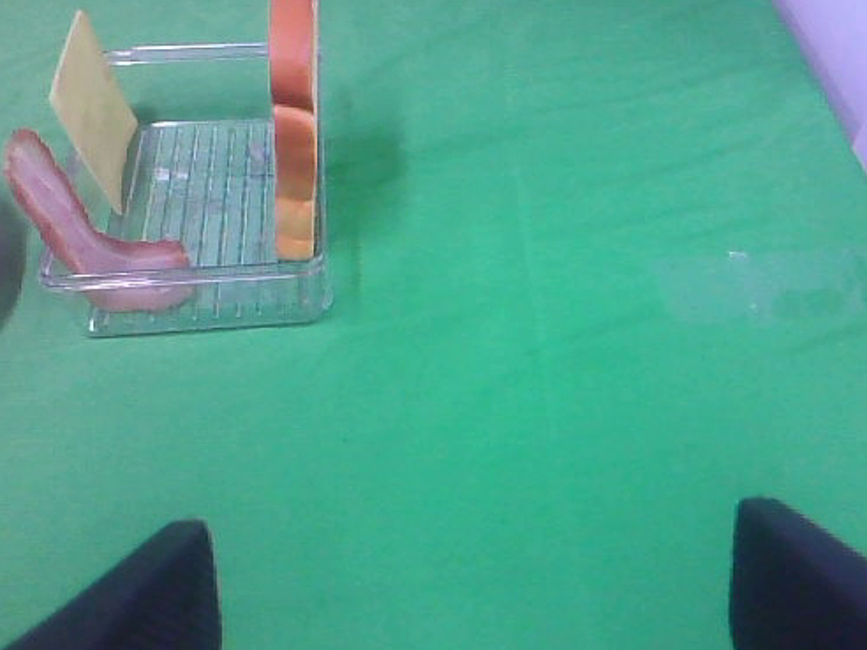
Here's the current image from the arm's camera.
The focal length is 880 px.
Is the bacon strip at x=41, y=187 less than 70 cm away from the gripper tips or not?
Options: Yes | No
Yes
